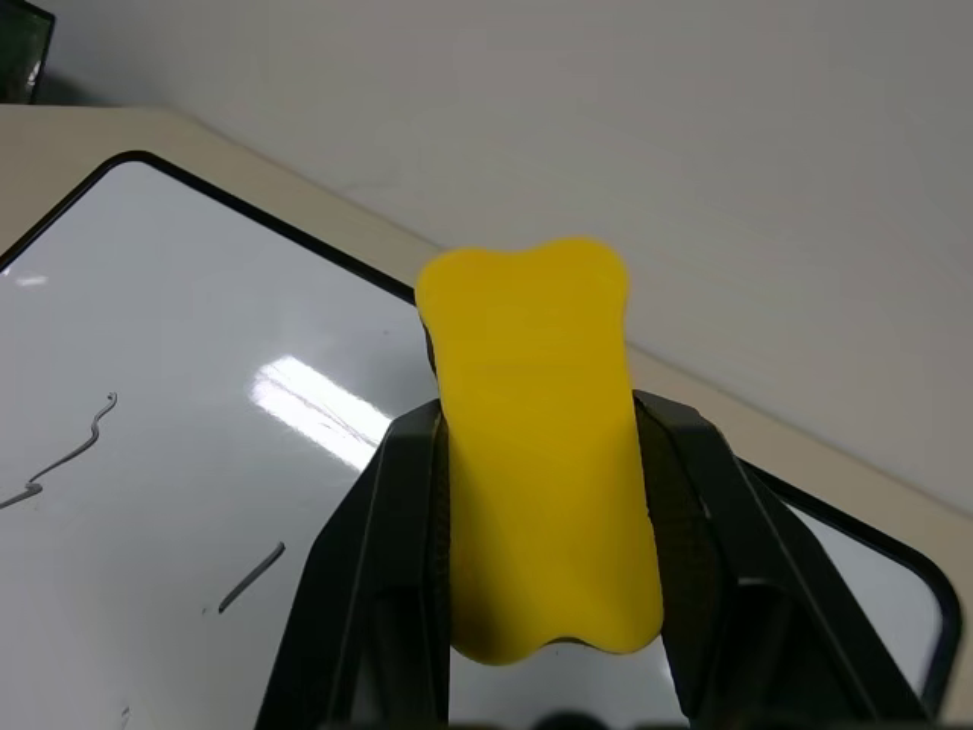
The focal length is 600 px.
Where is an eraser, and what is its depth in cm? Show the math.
Pixel: (541, 457)
Edges: (518, 251), (560, 639)
Span in the image = sqrt((560 - 518)^2 + (639 - 251)^2) = 390 px
Real span ≈ 6.1 cm
Distance = focal length * real span / span in the image = 600 * 6.1 / 390 = 9.4 cm
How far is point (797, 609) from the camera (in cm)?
6.0
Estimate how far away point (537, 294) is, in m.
0.10
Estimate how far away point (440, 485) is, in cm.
8.0
